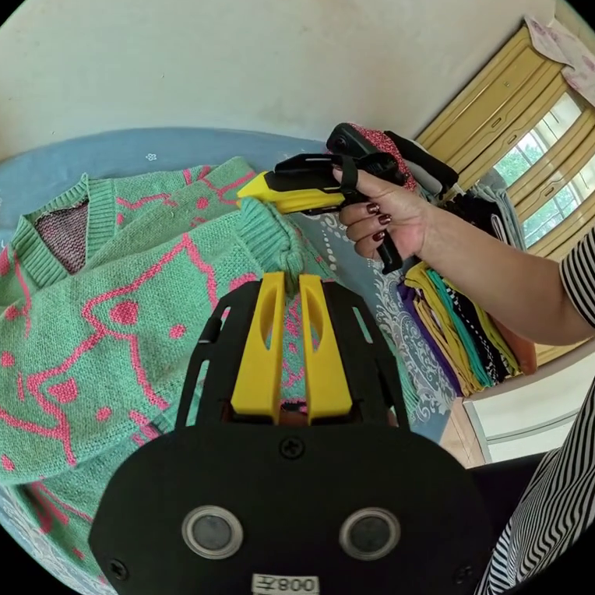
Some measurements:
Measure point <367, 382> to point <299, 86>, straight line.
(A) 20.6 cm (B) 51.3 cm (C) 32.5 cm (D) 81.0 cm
(D)
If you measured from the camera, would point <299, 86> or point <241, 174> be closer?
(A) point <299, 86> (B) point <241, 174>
(B)
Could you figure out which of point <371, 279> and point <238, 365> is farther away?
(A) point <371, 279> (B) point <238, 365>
(A)
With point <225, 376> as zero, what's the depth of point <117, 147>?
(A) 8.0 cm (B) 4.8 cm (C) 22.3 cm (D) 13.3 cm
(C)
